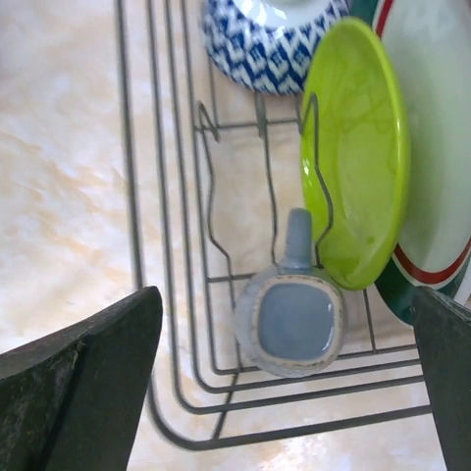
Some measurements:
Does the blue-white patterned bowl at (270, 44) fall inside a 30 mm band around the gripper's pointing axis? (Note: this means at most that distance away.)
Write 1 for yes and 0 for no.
1
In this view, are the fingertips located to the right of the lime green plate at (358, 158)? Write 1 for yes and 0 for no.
0
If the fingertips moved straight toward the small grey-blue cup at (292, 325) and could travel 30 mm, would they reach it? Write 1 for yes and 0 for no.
0
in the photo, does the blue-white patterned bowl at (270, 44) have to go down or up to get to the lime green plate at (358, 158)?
down
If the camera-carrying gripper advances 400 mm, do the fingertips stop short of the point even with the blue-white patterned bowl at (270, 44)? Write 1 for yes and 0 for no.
0
